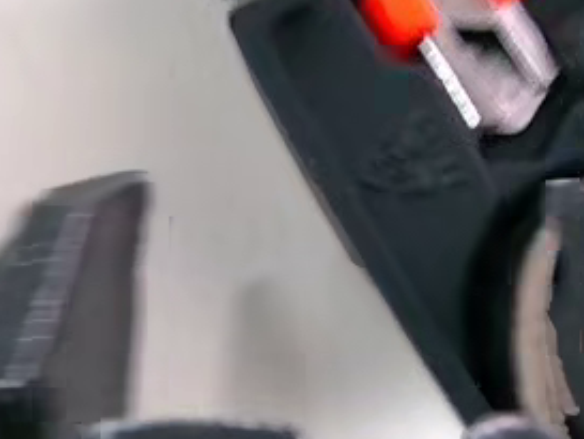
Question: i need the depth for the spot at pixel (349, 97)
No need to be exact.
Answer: Looks like 125 mm.

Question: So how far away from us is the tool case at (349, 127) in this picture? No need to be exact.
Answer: Looks like 124 mm.

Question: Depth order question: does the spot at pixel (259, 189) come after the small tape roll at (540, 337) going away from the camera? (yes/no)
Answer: yes

